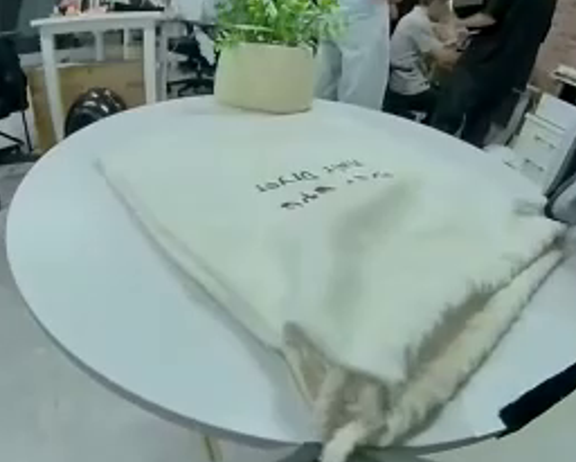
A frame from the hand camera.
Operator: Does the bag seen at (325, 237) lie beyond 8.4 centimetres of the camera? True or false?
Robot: True.
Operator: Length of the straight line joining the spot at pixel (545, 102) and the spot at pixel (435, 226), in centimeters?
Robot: 216.6 centimetres.
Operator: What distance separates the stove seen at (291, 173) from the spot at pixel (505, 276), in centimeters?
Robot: Can't see any stove.
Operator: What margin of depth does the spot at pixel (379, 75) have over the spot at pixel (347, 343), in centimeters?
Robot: 135.1 centimetres.
